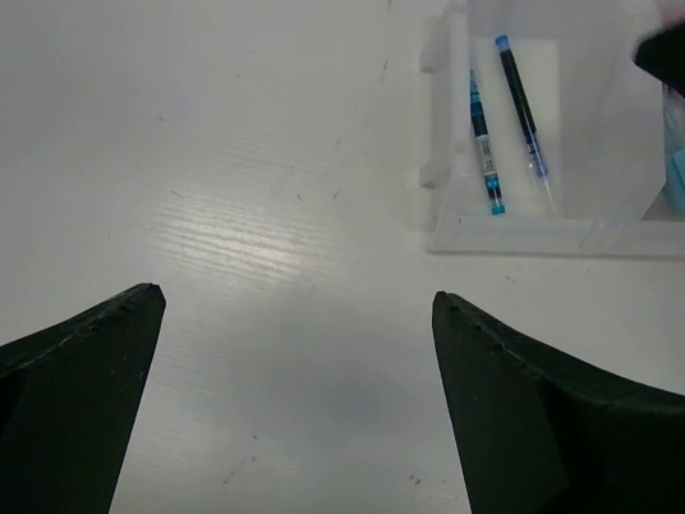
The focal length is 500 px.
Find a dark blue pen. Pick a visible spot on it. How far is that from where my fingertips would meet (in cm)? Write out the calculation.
Where the fingertips would meet: at (293, 300), depth ≈ 14.9 cm
Dark blue pen: at (509, 63), depth ≈ 37.5 cm
Ahead = object depth − fingertip depth = 37.5 − 14.9 = 22.6 cm
Right of the fingertips ≈ 15.3 cm
Down from the fingertips ≈ -15.2 cm
Total distance = √(ahead² + right² + down²) = √(22.6² + 15.3² + (-15.2)²) = 31.2 cm
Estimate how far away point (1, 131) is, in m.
0.36
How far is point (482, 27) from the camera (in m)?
0.37
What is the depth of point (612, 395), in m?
0.07
